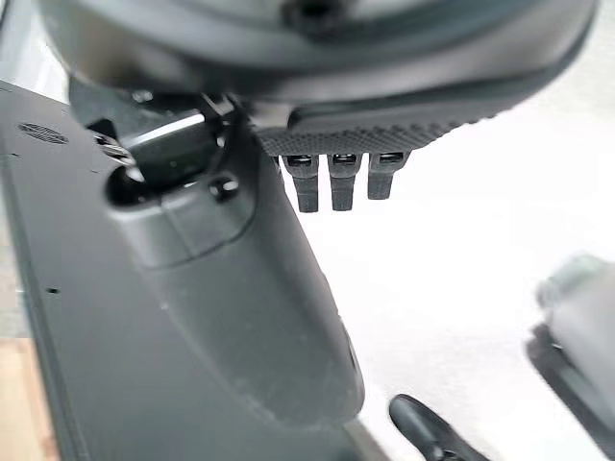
Input: How far away from the viewer does the surface at (24,285) sit?
A: 420 mm
B: 620 mm
Output: A: 420 mm
Input: For the log: distance between the surface at (578,386) and the surface at (336,327)?
A: 71 mm
B: 154 mm
C: 336 mm
Output: C: 336 mm
Input: is the camera less than 540 mm away from the surface at (578,386)
A: Yes
B: No
Output: A: Yes
Input: Need the farther of the surface at (279,306) and the surface at (15,219) from the camera.
A: the surface at (15,219)
B: the surface at (279,306)
Output: A: the surface at (15,219)
Input: how far away is the surface at (122,26) from the camera in this shot
A: 24 mm
B: 44 mm
Output: B: 44 mm
